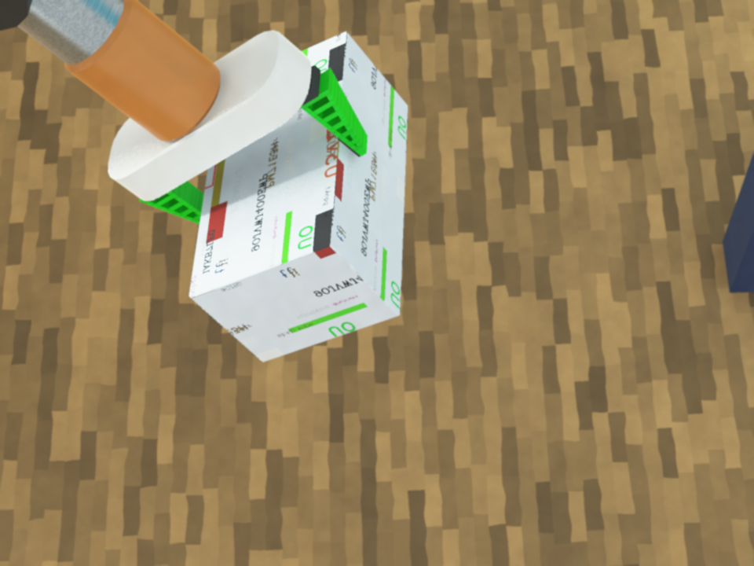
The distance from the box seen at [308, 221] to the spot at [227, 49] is 1.56 m.
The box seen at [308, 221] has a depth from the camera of 0.80 m.
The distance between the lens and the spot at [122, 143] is 0.85 m.
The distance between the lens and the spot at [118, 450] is 2.04 m.
